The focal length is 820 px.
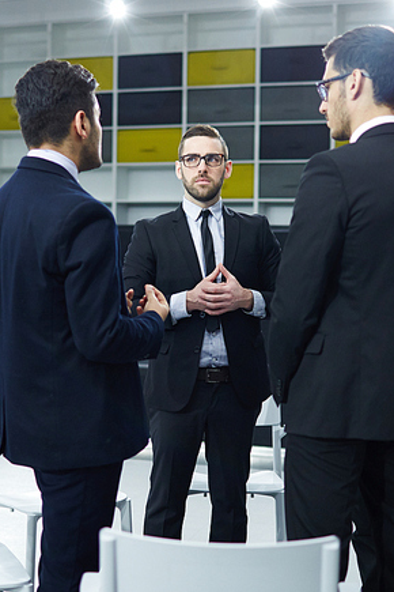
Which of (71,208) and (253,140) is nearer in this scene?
(71,208)

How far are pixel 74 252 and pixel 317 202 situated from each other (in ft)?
1.74

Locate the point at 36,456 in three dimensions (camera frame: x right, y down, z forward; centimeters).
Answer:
(-37, 37, 185)

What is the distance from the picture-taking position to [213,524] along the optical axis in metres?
2.50

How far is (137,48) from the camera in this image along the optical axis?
8441 millimetres

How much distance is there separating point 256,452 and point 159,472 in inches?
107

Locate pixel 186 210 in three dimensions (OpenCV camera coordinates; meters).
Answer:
(-0.03, -0.27, 2.61)

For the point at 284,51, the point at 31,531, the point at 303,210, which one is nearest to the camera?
the point at 303,210

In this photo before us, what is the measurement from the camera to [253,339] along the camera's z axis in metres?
2.54

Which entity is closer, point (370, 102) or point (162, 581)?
point (162, 581)

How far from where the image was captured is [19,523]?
371 cm

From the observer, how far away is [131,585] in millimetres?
1270

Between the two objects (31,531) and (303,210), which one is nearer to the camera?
(303,210)

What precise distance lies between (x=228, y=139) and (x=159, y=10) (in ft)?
4.98

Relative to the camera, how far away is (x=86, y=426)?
184 centimetres

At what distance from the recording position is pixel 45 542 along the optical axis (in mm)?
1911

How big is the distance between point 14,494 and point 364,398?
136 cm

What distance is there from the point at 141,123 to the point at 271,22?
1566 millimetres

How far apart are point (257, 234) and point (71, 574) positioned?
124 centimetres

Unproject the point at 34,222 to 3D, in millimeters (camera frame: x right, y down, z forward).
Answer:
(-359, -161, 1811)

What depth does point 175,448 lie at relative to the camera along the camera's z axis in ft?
8.02

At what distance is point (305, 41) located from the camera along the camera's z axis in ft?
26.2

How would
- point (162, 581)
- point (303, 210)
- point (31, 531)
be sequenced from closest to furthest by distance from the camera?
point (162, 581) < point (303, 210) < point (31, 531)
